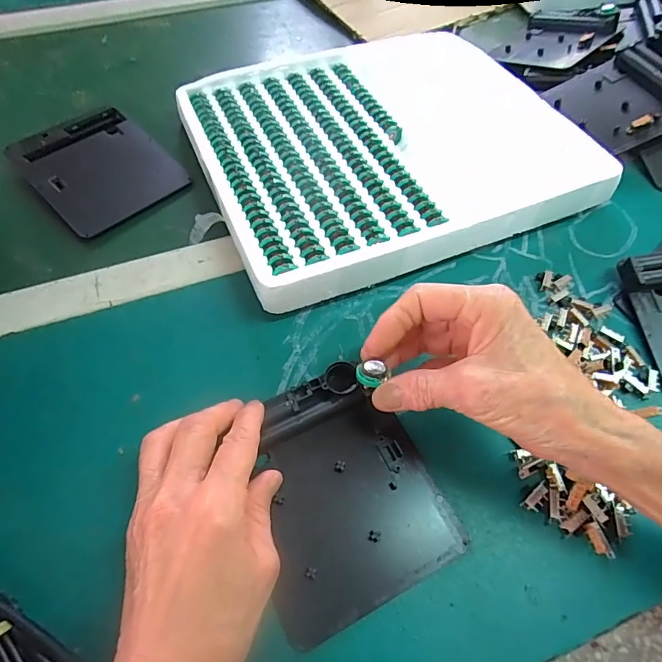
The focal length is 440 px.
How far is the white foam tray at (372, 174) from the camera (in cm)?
41.0
